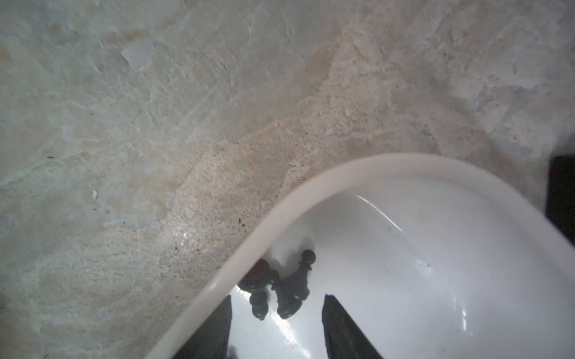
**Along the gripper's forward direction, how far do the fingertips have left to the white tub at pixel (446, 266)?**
about 0.026 m

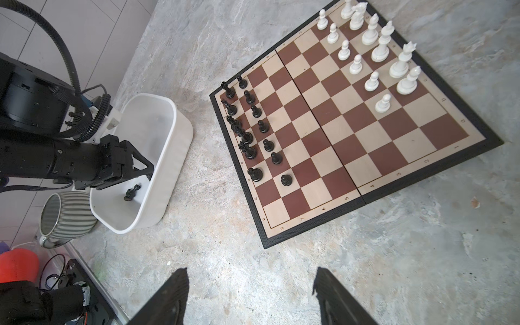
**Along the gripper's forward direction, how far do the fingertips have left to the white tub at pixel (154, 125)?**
about 0.379 m

